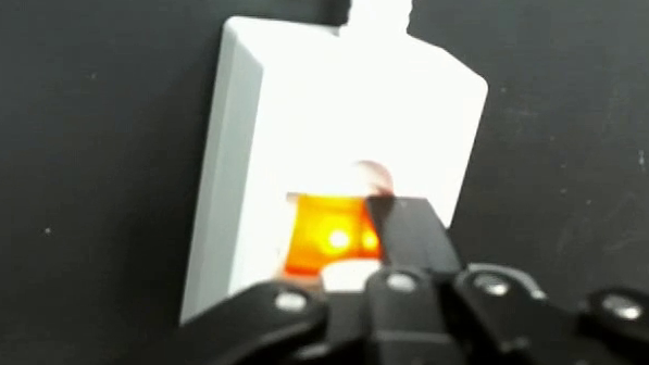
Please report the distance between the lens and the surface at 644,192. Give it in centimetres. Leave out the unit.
25.2
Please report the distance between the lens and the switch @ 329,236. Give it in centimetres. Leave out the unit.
17.2
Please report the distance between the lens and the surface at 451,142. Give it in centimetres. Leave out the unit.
17.3
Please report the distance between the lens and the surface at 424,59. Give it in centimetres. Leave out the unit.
17.5
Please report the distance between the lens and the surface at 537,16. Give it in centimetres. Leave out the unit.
21.3
